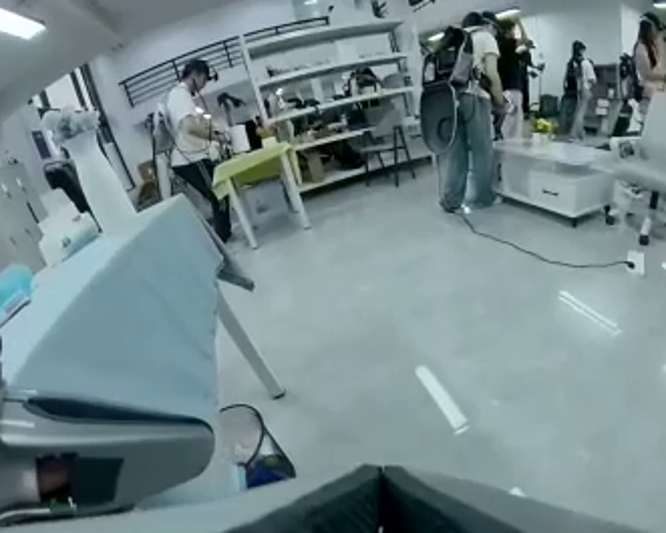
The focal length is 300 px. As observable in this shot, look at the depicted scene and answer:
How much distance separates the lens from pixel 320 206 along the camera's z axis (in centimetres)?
342.3

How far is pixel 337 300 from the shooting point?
162.0cm

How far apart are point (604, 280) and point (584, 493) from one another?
1.06 meters

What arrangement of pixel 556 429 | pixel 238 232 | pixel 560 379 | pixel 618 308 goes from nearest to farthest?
pixel 556 429 < pixel 560 379 < pixel 618 308 < pixel 238 232

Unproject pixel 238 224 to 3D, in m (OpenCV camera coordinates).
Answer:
(-1.127, -0.514, 3.653)

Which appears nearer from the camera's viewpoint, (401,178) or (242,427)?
(242,427)

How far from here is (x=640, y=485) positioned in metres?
0.41

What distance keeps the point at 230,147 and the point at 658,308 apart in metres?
3.36

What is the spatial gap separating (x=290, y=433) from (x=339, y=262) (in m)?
1.25

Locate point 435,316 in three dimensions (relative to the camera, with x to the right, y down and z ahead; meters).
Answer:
(0.451, 0.217, 1.273)

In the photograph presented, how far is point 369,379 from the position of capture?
1.08 metres

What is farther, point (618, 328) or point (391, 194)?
point (391, 194)

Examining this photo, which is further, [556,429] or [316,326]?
[316,326]

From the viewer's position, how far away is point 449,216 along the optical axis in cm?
222.6

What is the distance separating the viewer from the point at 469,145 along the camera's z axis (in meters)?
2.10

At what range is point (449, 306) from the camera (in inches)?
51.35

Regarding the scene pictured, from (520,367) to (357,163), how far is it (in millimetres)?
3540

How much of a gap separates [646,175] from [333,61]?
3.44 metres

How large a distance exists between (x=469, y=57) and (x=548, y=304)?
175.6 cm

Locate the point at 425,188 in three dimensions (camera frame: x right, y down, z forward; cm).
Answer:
(93.1, -82.9, 303.4)

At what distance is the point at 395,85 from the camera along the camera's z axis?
374.8 centimetres

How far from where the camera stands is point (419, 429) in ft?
2.71

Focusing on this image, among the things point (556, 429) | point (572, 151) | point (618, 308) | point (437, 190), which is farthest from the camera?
point (437, 190)
